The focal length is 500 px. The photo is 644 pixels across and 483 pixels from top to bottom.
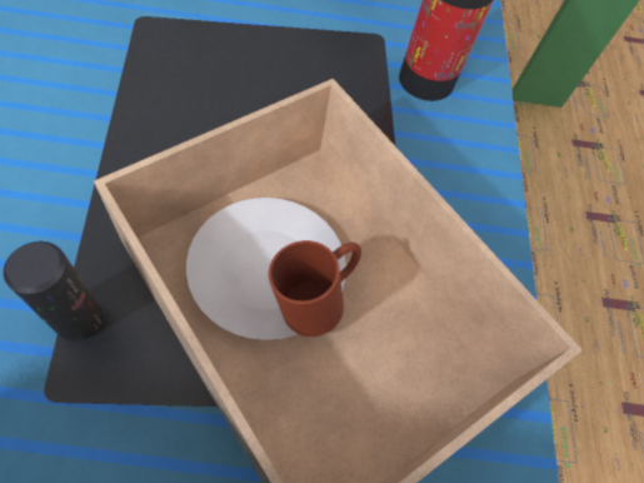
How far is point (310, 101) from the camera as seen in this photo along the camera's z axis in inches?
24.05

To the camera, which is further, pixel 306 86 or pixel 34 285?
pixel 306 86

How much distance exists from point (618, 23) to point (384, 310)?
177.6 centimetres

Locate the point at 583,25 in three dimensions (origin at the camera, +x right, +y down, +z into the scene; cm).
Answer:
(92.2, -76.1, 185.1)

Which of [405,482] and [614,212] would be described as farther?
[614,212]

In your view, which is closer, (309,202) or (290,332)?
(290,332)

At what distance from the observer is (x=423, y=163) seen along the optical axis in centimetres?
72.4

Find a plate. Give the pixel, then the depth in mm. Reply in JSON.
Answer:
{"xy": [244, 260], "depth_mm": 605}

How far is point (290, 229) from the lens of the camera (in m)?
0.631

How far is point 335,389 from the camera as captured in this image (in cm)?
54.4

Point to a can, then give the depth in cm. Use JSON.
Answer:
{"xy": [53, 289], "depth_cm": 43.8}

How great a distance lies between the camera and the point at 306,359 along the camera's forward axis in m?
0.557

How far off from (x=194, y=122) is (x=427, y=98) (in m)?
0.350

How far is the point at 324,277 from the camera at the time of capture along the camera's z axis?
1.858 feet

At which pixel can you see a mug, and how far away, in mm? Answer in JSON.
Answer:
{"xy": [309, 280], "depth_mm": 582}

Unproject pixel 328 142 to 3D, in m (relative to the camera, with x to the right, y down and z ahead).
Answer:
(0.008, -0.133, 0.681)

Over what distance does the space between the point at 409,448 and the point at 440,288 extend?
0.191 metres

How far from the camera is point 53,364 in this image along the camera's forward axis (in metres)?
0.524

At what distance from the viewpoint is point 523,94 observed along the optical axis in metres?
2.133

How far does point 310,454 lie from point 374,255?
0.249 meters
